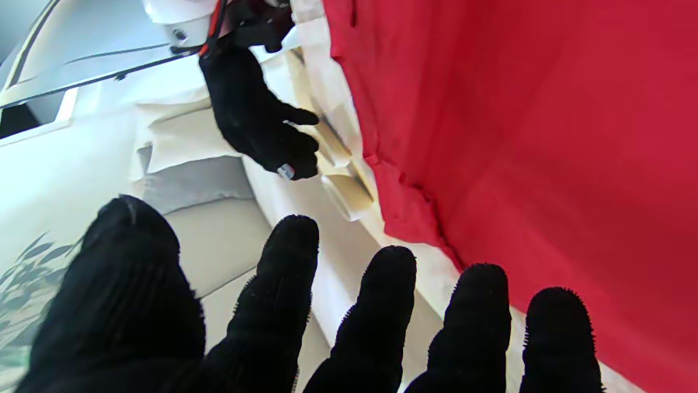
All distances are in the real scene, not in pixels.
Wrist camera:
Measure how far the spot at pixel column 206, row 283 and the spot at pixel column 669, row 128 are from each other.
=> Between the spot at pixel column 206, row 283 and the spot at pixel column 669, row 128, the distance is 56.5cm.
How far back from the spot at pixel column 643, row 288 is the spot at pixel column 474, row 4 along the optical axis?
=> The distance from the camera to the spot at pixel column 474, row 4 exceeds that to the spot at pixel column 643, row 288 by 4.5cm.
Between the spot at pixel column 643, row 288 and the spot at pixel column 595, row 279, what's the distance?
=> Taking depth into account, the spot at pixel column 643, row 288 and the spot at pixel column 595, row 279 are 3.1cm apart.
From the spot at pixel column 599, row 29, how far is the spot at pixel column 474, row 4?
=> The direct distance between the spot at pixel column 599, row 29 and the spot at pixel column 474, row 4 works out to 9.5cm.
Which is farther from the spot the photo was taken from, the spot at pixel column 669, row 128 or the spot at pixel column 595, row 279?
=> Measured from the camera, the farther of the spot at pixel column 669, row 128 and the spot at pixel column 595, row 279 is the spot at pixel column 595, row 279.
